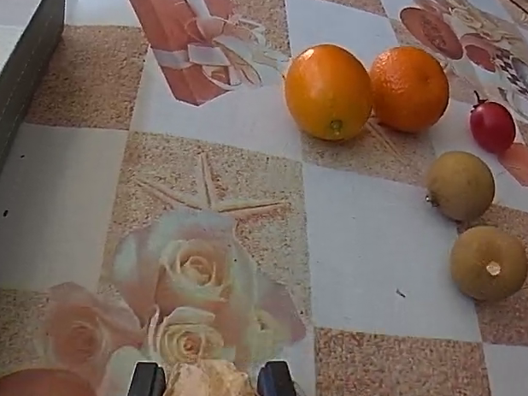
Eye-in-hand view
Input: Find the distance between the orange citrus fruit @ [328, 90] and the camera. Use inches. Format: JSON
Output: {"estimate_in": 6.9}
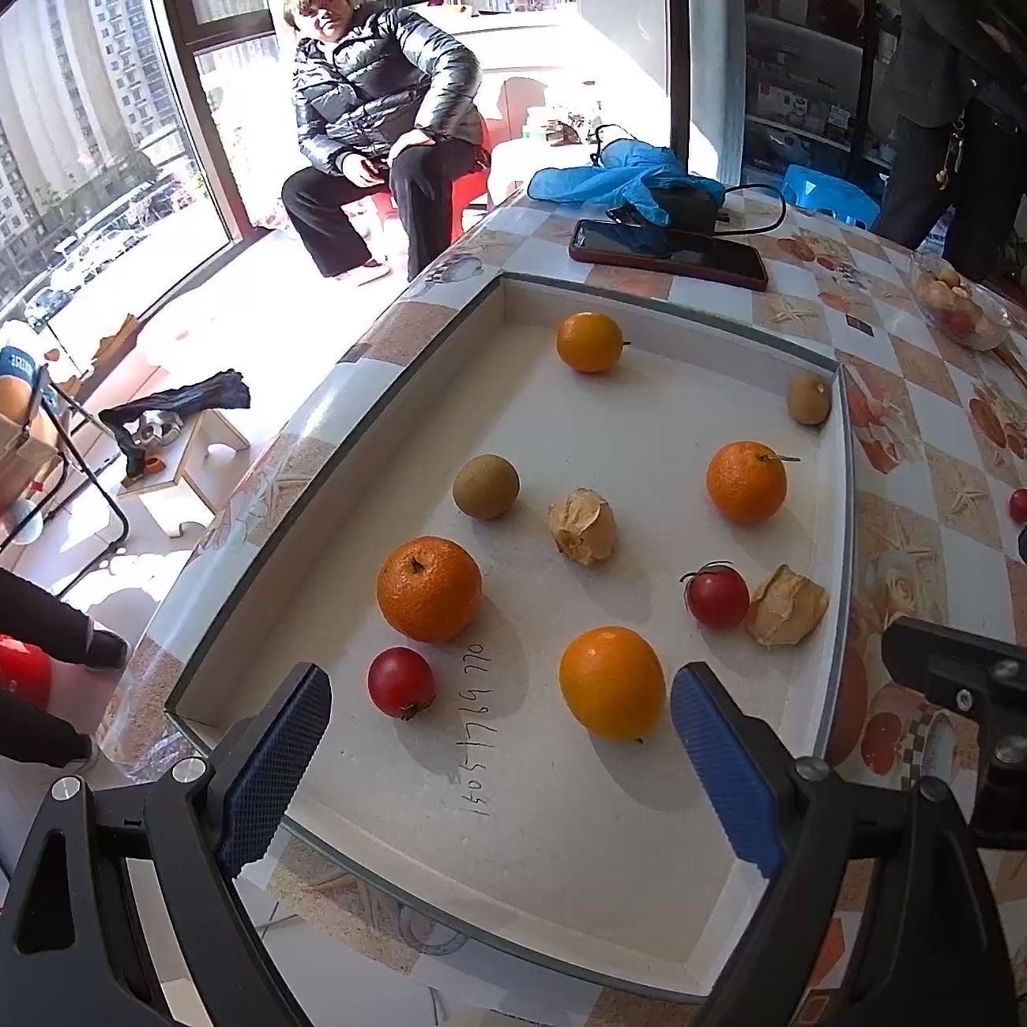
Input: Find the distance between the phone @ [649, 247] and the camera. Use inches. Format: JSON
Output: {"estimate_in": 12.8}
